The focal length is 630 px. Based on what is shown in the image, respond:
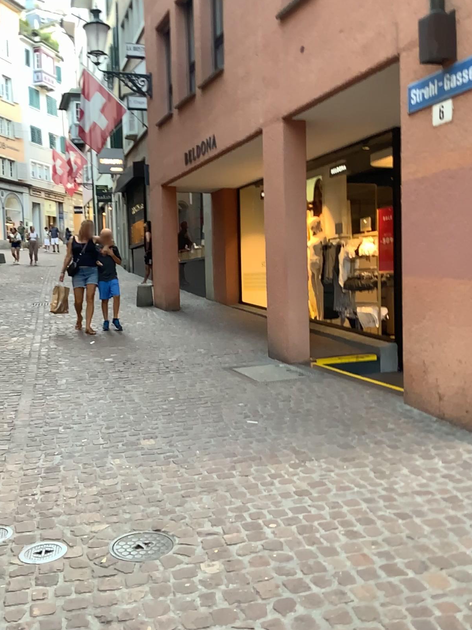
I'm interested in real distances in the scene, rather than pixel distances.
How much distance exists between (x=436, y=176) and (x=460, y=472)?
2092mm

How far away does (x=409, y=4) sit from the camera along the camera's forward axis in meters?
4.55

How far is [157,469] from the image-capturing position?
370 cm

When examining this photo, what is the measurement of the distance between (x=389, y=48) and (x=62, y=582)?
4.37 meters

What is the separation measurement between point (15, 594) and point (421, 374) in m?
3.24

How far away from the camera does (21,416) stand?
4768mm

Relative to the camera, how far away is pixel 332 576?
8.17 feet

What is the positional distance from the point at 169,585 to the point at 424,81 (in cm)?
363

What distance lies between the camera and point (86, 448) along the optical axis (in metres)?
4.07

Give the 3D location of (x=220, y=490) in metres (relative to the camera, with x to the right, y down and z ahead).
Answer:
(-0.09, 0.94, 3.38)

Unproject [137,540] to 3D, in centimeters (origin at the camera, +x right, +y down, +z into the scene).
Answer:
(-44, 101, 282)

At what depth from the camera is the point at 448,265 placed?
14.7ft

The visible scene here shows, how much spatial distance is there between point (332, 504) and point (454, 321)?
1932 mm

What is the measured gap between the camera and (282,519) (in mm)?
2997

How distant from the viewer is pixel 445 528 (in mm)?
2858

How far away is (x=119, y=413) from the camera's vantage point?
4846 mm

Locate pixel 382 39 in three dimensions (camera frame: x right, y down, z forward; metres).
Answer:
(1.16, -2.17, 4.96)
